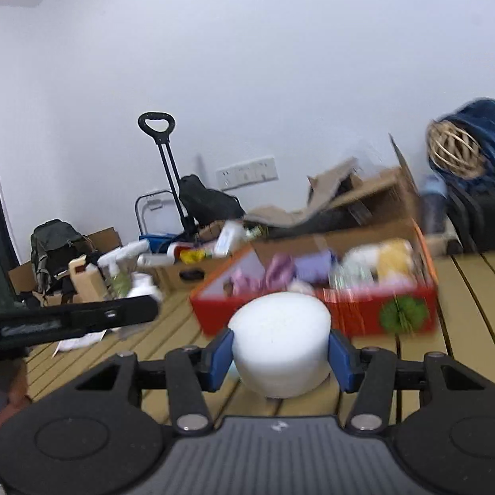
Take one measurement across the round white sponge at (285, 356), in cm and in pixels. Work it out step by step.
Actual size ≈ 5.1 cm
Edge pixels: (274, 293), (292, 396)
Apparent size = sqrt((292 - 274)^2 + (396 - 293)^2) = 105 px
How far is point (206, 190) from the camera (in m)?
0.993
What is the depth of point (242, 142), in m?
1.084
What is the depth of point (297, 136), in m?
1.016
